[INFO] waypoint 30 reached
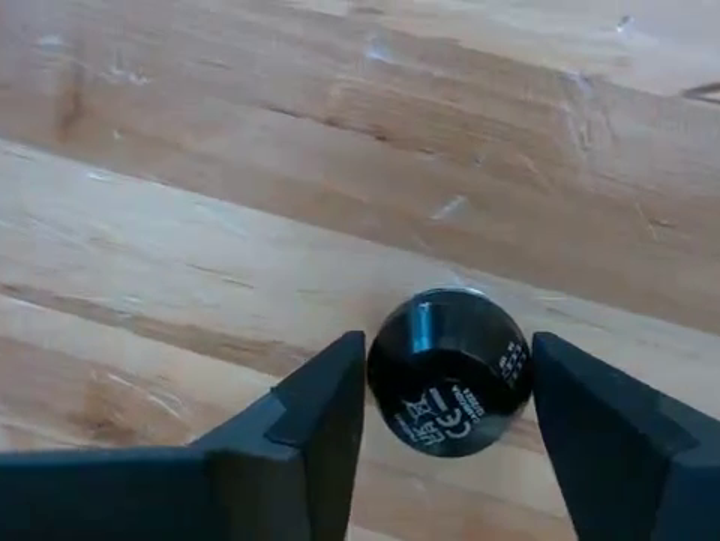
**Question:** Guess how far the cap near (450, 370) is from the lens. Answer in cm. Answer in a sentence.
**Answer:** The distance between the lens and the cap near (450, 370) is 9.4 cm.

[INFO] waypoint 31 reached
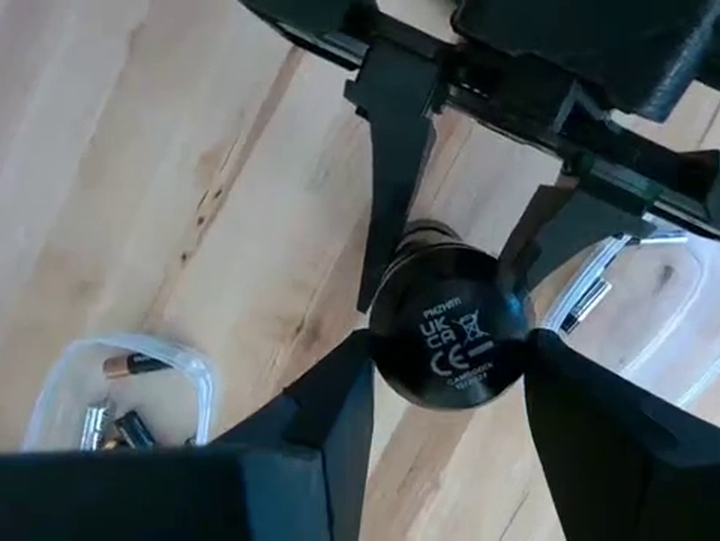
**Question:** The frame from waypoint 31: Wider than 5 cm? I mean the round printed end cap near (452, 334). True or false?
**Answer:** False.

